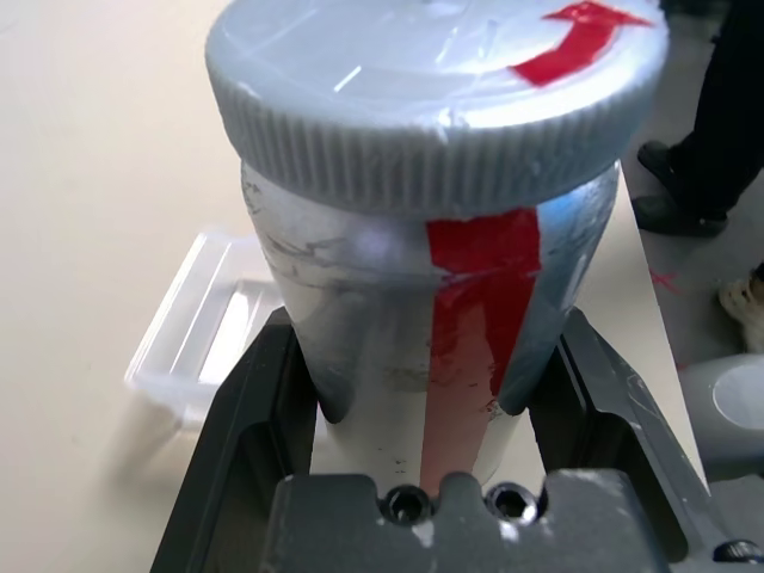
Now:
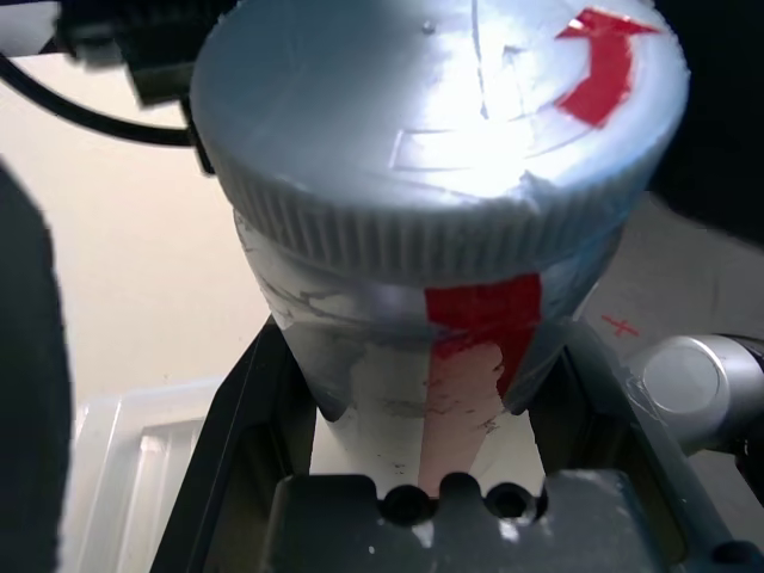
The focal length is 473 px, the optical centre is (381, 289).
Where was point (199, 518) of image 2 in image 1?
on the gripper
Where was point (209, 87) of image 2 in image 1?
moved
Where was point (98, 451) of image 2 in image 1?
[200, 285]
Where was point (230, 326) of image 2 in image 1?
hidden
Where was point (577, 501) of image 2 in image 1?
on the gripper
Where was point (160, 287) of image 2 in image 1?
hidden
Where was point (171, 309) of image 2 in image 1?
hidden
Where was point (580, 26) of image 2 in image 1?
moved
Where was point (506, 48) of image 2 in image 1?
moved
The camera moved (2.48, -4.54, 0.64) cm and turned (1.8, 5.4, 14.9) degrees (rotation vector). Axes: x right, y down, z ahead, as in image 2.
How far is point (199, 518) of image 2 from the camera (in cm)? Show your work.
In image 1: it moves with the camera, so can't triangulate
Depth ≈ 6.5 cm
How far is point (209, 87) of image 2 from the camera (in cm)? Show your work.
In image 1: it moved, so can't triangulate
Depth ≈ 5.2 cm
